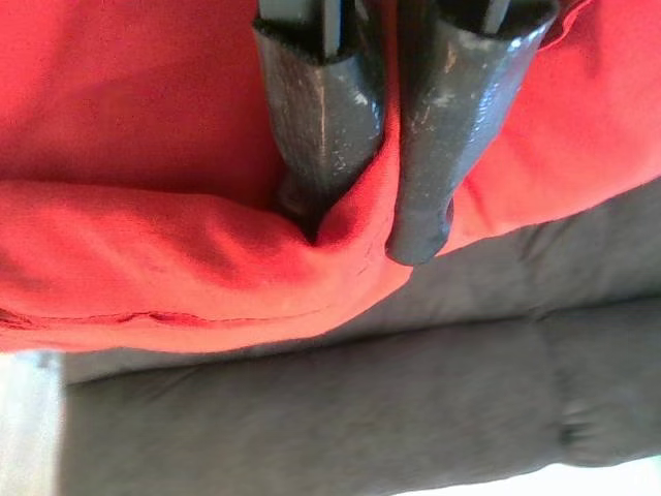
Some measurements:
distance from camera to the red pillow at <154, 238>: 7.0 cm
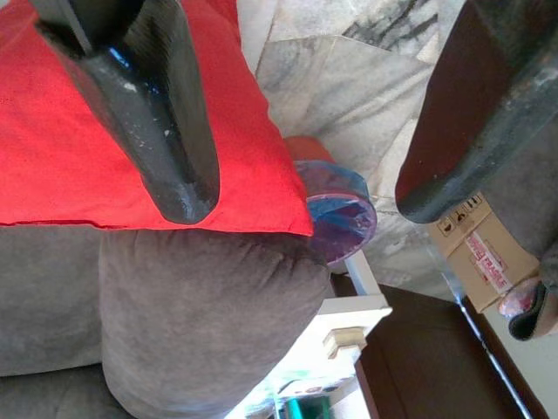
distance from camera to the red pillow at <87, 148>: 26.2 cm
